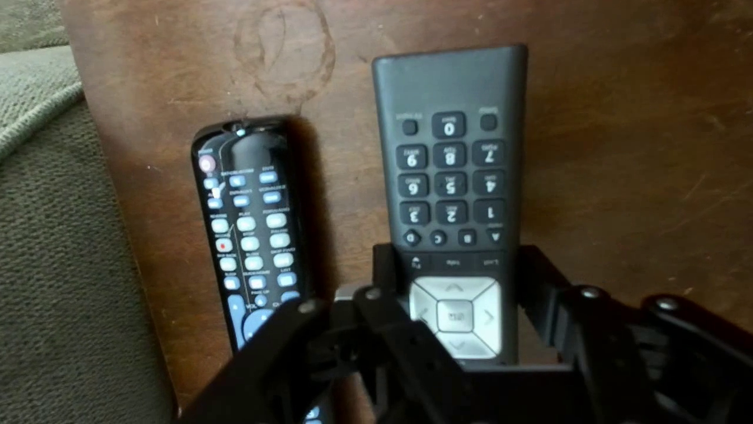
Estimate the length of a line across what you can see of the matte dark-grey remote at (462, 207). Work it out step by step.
Physical size ≈ 4.6 cm
Edges: (389, 214), (519, 203)
Size in pixels = √((519 - 389)² + (214 - 203)²) = 130 px
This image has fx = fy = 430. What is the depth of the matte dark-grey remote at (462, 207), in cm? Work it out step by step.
Depth = focal length × physical size / size in pixels = 430 × 4.6 / 130 = 15.2 cm
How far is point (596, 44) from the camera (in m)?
0.20
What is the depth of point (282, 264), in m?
0.21
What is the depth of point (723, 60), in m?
0.19
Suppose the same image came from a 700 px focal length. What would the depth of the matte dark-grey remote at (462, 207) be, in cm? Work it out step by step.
Depth = focal length × physical size / size in pixels = 700 × 4.6 / 130 = 24.8 cm
